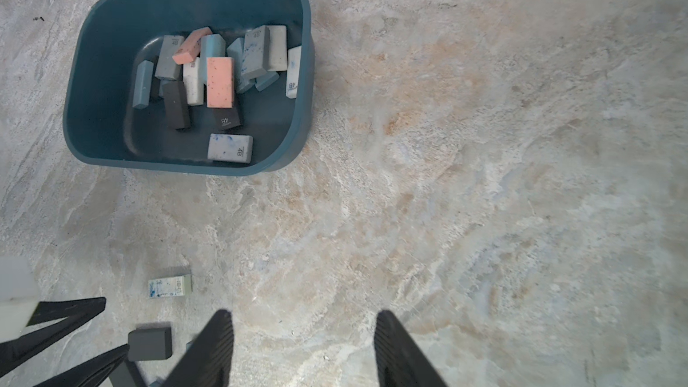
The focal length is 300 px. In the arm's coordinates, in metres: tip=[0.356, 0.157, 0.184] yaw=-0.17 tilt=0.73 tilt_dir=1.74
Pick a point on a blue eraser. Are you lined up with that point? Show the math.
Blue eraser: at (145, 66)
Spot straight below the gripper: (363, 266)
Offset right in the image ≈ -0.215 m
Offset up in the image ≈ 0.180 m
Image right, in the arm's axes = (cos(yaw), sin(yaw)) = (cos(-0.17), sin(-0.17)) = (0.986, -0.169)
Image up, in the arm's axes = (-sin(yaw), cos(yaw)) = (0.169, 0.986)
Move = offset right × image right + offset up × image up = -0.215 × (0.986, -0.169) + 0.180 × (0.169, 0.986) = (-0.182, 0.214) m
Target = tip + move = (0.356, 0.157) + (-0.182, 0.214) = (0.174, 0.371) m
Distance to move = √((-0.182)² + 0.214²) = 0.281 m
Lined up (within 0.02 m)? 0.281 ≥ 0.02, so no
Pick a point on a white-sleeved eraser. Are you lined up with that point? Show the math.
White-sleeved eraser: at (228, 148)
Spot straight below the gripper: (363, 266)
Offset right in the image ≈ -0.125 m
Offset up in the image ≈ 0.098 m
Image right, in the arm's axes = (cos(yaw), sin(yaw)) = (cos(-0.17), sin(-0.17)) = (0.986, -0.169)
Image up, in the arm's axes = (-sin(yaw), cos(yaw)) = (0.169, 0.986)
Move = offset right × image right + offset up × image up = -0.125 × (0.986, -0.169) + 0.098 × (0.169, 0.986) = (-0.107, 0.118) m
Target = tip + move = (0.356, 0.157) + (-0.107, 0.118) = (0.249, 0.275) m
Distance to move = √((-0.107)² + 0.118²) = 0.159 m
Lined up (within 0.02 m)? 0.159 ≥ 0.02, so no
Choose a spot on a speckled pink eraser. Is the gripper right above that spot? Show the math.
Speckled pink eraser: at (190, 48)
Spot straight below the gripper: (363, 266)
Offset right in the image ≈ -0.162 m
Offset up in the image ≈ 0.190 m
Image right, in the arm's axes = (cos(yaw), sin(yaw)) = (cos(-0.17), sin(-0.17)) = (0.986, -0.169)
Image up, in the arm's axes = (-sin(yaw), cos(yaw)) = (0.169, 0.986)
Move = offset right × image right + offset up × image up = -0.162 × (0.986, -0.169) + 0.190 × (0.169, 0.986) = (-0.128, 0.215) m
Target = tip + move = (0.356, 0.157) + (-0.128, 0.215) = (0.228, 0.372) m
Distance to move = √((-0.128)² + 0.215²) = 0.250 m
Lined up (within 0.02 m)? 0.250 ≥ 0.02, so no
